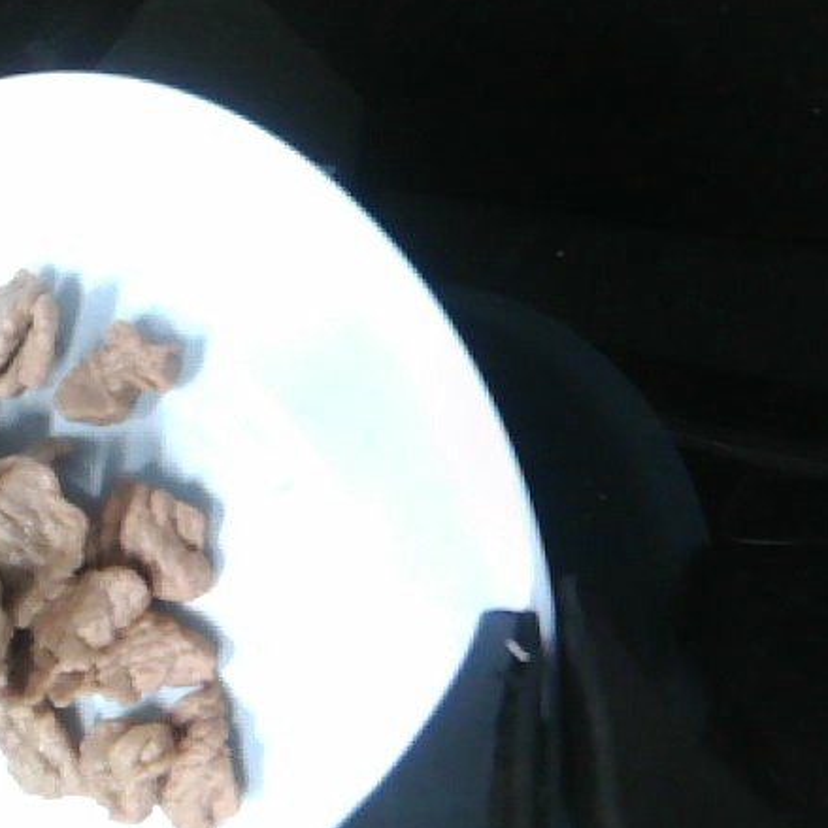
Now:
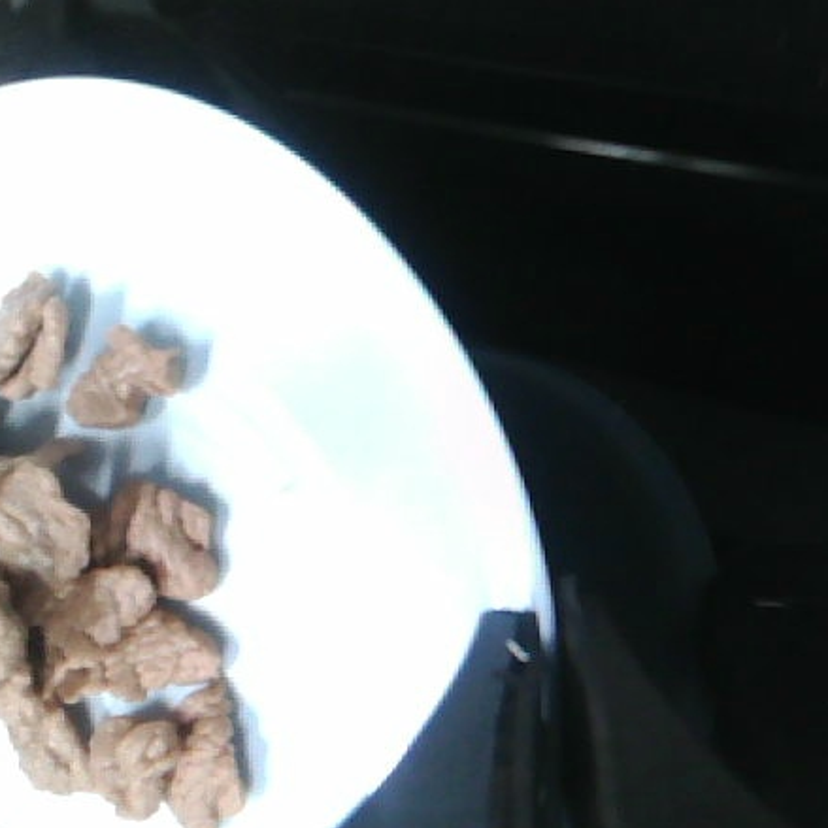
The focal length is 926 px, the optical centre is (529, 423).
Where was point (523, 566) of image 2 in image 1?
moved
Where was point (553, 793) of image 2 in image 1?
on the gripper
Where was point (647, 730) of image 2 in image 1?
on the gripper
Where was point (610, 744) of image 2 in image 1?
on the gripper
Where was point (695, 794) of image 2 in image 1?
on the gripper
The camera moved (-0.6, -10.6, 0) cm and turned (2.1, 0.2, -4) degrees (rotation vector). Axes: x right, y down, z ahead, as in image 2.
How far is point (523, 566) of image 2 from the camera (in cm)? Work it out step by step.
Same point in image 1: it moved, so can't triangulate
Depth by eye ≈ 11.2 cm
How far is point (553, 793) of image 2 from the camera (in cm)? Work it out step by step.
Same point in image 1: it moves with the camera, so can't triangulate
Depth by eye ≈ 8.2 cm
